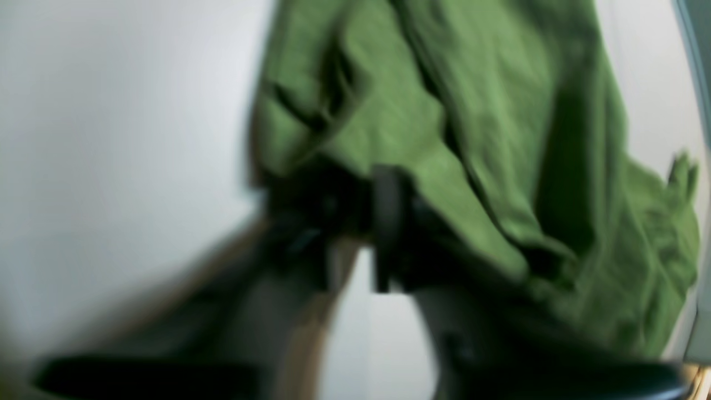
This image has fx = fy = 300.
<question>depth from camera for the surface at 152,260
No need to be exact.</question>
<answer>Approx. 9 cm</answer>
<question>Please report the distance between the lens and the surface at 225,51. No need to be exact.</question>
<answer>Approx. 10 cm</answer>
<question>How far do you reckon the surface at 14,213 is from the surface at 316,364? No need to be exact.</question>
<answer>Approx. 10 cm</answer>
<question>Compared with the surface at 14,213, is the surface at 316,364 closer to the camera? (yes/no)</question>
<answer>No</answer>
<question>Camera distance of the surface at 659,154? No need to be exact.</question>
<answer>Approx. 32 cm</answer>
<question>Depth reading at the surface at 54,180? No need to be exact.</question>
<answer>Approx. 8 cm</answer>
